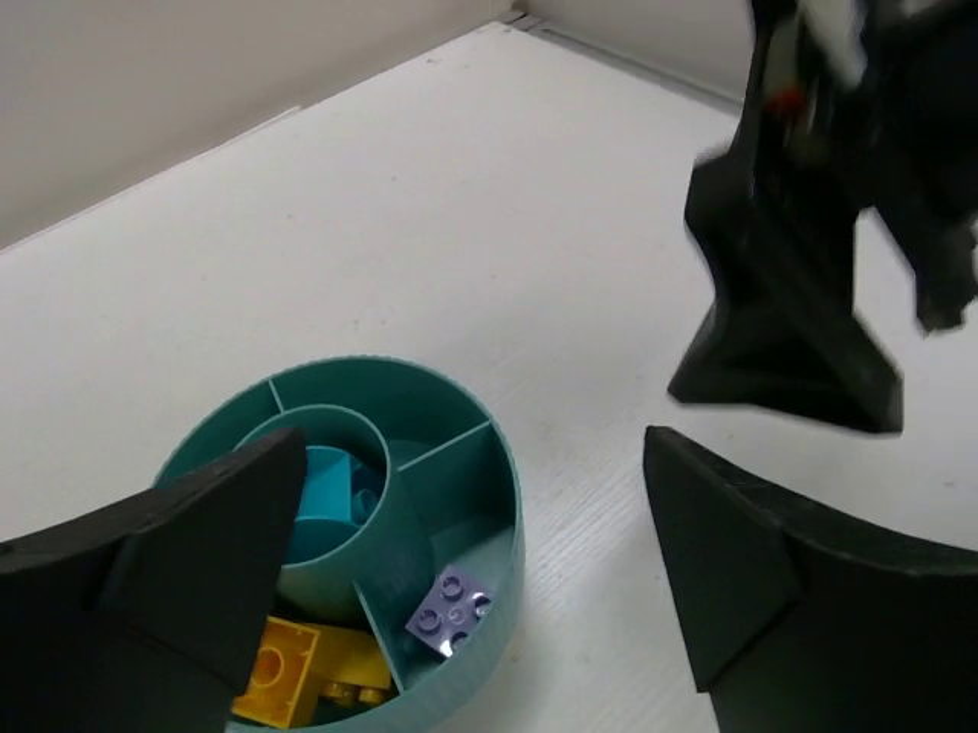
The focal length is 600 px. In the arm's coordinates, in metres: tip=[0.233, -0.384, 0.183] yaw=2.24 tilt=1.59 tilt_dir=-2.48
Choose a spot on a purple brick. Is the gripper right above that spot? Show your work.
Purple brick: at (451, 610)
Going straight down, the gripper lands at: (501, 587)
Error right in the picture ≈ -0.023 m
Error up in the picture ≈ 0.000 m
Picture right, in the arm's axes = (cos(yaw), sin(yaw)) = (cos(2.24), sin(2.24)) = (-0.620, 0.784)
Picture up, in the arm's axes = (-sin(yaw), cos(yaw)) = (-0.784, -0.620)
Move = error right × picture right + error up × picture up = -0.023 × (-0.620, 0.784) + 0.000 × (-0.784, -0.620) = (0.014, -0.018) m
Target = tip + move = (0.233, -0.384) + (0.014, -0.018) = (0.247, -0.402) m
Distance to move = √(0.014² + (-0.018)²) = 0.023 m
Lined up (within 0.02 m)? 0.023 ≥ 0.02, so no
